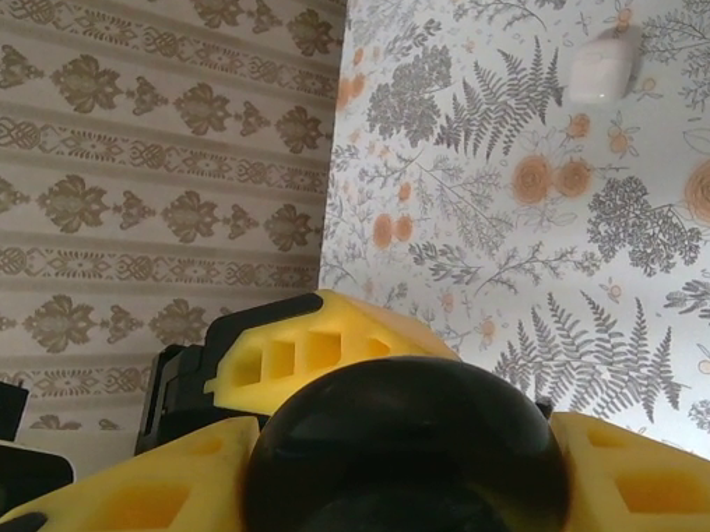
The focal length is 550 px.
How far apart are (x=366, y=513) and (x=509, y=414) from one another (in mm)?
24

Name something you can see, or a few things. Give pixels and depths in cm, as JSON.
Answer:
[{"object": "white charging case", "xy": [604, 64], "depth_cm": 35.4}]

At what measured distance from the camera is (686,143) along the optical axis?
1.052 feet

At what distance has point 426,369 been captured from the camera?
3.14 inches

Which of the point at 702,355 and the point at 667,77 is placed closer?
the point at 702,355

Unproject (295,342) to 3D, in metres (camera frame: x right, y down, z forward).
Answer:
(-0.015, 0.020, 0.143)

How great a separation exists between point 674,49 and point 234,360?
0.34m

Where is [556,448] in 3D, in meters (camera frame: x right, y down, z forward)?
(0.029, 0.027, 0.079)

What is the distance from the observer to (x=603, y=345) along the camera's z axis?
0.37m

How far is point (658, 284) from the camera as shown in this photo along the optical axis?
334 mm

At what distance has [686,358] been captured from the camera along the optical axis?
0.32m

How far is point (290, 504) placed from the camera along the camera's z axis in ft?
0.25

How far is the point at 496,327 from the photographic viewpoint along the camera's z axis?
17.88 inches

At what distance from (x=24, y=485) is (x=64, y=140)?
24.25 inches

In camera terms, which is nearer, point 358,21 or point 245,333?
point 245,333

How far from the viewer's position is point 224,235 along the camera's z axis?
75.0 cm

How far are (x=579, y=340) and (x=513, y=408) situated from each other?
337 millimetres

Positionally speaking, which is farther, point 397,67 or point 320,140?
point 320,140
